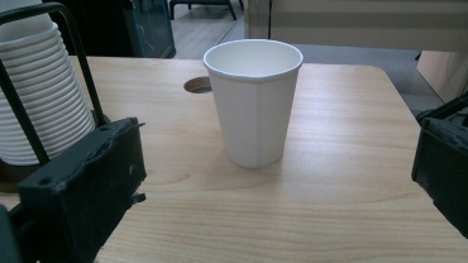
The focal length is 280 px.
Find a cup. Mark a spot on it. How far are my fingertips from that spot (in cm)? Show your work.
Where the fingertips would meet: pixel (276, 127), depth ≈ 11.2 cm
Cup: pixel (257, 108), depth ≈ 19.2 cm
Ahead = object depth − fingertip depth = 19.2 − 11.2 = 8.0 cm
Right of the fingertips ≈ -0.7 cm
Down from the fingertips ≈ -0.9 cm
Distance = √(ahead² + right² + down²) = √(8.0² + (-0.7)² + (-0.9)²) = 8.1 cm
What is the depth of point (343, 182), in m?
0.218
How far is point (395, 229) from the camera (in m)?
0.182
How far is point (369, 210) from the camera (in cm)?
19.5
